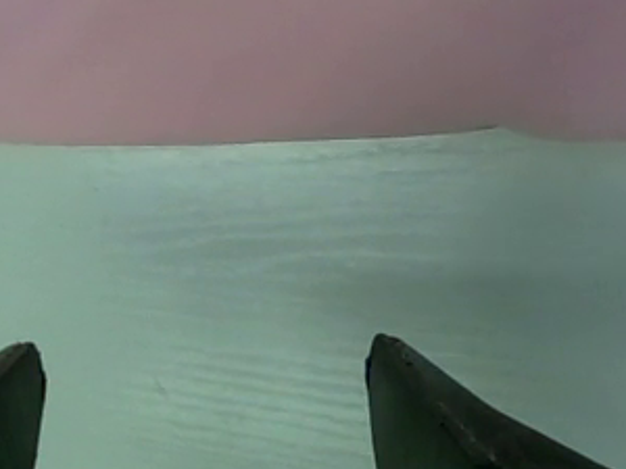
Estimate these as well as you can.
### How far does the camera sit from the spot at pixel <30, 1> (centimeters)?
22.6cm

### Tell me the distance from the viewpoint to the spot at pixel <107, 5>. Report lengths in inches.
8.5in

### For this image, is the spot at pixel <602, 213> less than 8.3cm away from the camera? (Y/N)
N

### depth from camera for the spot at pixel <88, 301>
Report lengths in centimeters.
23.6cm

